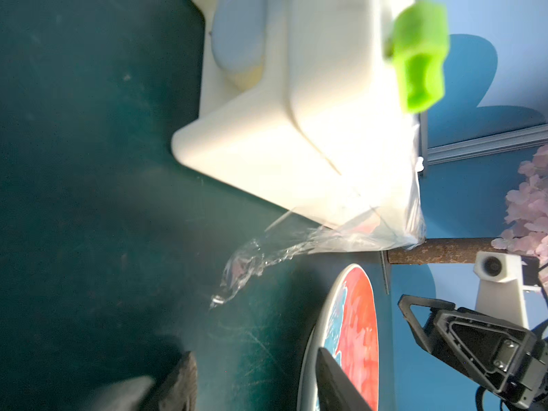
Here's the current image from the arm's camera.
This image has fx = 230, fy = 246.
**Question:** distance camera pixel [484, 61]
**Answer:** 38.9 cm

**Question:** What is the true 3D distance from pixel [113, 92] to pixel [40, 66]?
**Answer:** 1.8 cm

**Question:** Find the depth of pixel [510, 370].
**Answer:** 22.6 cm

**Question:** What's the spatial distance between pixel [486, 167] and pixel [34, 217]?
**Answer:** 81.7 cm

